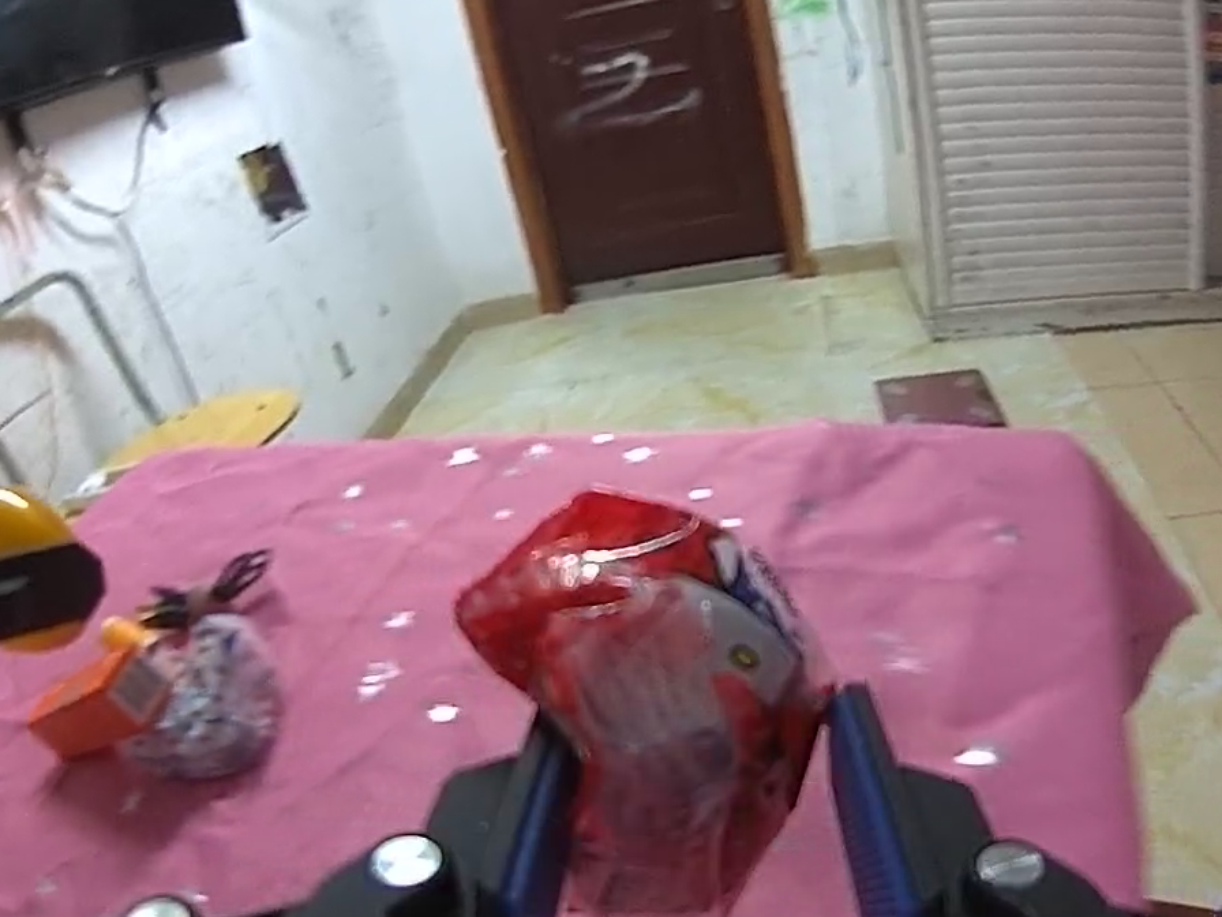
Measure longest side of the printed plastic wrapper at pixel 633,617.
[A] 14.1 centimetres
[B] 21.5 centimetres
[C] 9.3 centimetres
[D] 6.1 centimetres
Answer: D
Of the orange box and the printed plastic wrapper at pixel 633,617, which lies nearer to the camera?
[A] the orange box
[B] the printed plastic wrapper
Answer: B
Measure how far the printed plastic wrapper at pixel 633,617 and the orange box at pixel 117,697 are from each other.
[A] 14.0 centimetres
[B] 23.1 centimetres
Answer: B
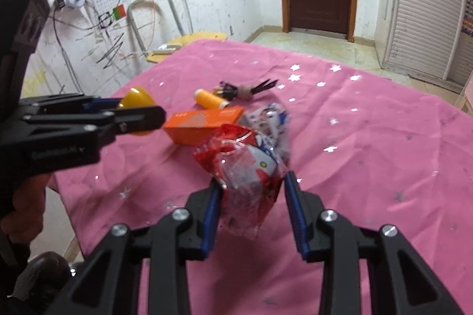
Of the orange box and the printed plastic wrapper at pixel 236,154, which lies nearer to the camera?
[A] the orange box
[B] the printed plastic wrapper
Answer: B
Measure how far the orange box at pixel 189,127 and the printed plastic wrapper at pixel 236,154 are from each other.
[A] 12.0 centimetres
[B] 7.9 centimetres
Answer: B
